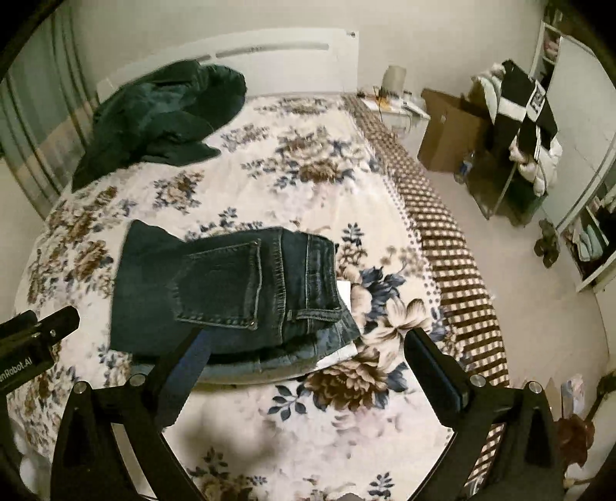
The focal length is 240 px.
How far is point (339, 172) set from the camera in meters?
0.815

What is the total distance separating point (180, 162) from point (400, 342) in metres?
1.048

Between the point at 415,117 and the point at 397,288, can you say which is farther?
the point at 415,117

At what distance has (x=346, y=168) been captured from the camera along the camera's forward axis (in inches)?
32.67

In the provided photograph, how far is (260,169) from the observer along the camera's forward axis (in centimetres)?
82.9

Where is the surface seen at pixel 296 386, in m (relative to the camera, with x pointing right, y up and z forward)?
(-0.023, -0.260, 0.432)

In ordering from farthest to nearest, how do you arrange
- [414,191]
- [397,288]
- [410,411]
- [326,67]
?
[326,67] > [414,191] > [397,288] > [410,411]

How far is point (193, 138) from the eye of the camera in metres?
0.937

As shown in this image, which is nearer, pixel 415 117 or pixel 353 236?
pixel 353 236

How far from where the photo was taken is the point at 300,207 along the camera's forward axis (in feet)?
2.345

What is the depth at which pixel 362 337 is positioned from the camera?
1.601ft

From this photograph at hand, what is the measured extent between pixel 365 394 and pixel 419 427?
0.510ft

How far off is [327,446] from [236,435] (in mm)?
184

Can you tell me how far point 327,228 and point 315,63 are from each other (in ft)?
3.793

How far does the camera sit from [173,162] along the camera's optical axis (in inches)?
34.21

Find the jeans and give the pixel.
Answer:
(216, 293)

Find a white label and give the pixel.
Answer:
(344, 293)

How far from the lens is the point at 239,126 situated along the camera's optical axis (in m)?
1.056

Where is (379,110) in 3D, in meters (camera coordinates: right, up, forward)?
(0.440, 0.904, 1.206)
